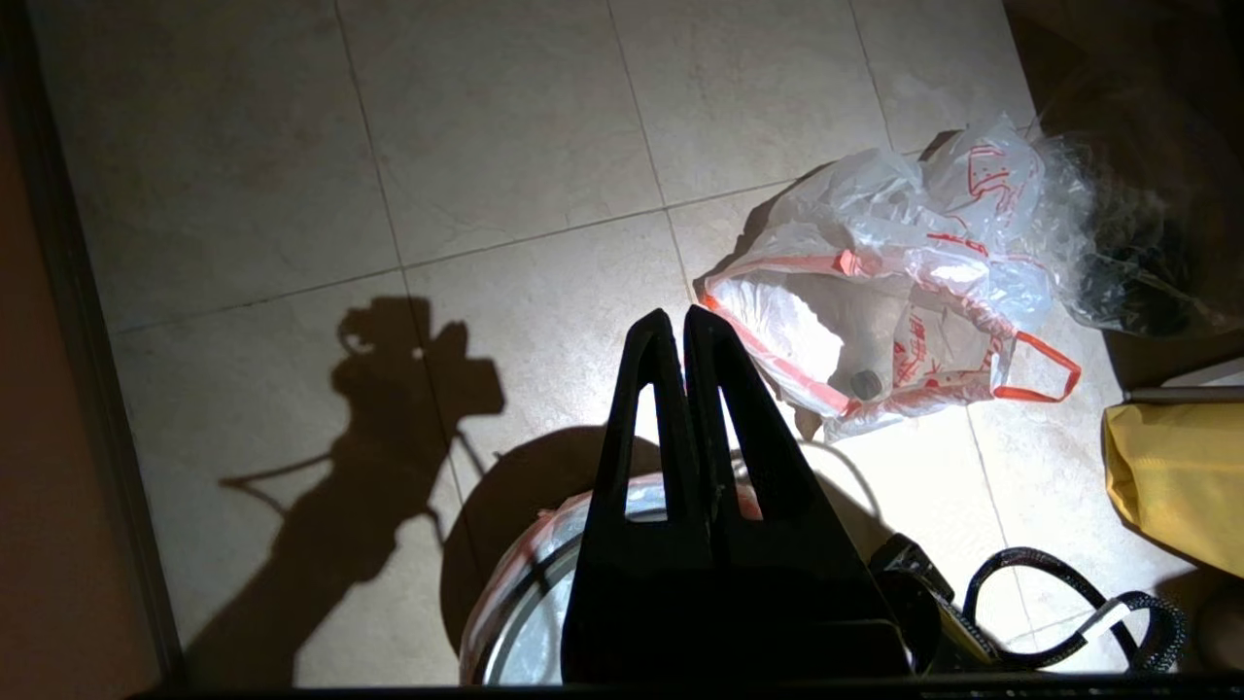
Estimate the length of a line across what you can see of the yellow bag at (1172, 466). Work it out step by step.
Real size ≈ 17.2 cm
Edges: (1172, 389), (1172, 550)
Size in pixels = 550 − 389 = 161 px
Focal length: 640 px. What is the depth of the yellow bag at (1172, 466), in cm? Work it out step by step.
Depth = focal length × real size / size in pixels = 640 × 17.2 / 161 = 68.4 cm
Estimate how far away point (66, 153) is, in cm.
68.2
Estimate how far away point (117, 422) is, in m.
0.650
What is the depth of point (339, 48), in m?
0.705
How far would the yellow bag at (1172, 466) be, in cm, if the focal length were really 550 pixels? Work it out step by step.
Depth = focal length × real size / size in pixels = 550 × 17.2 / 161 = 58.8 cm
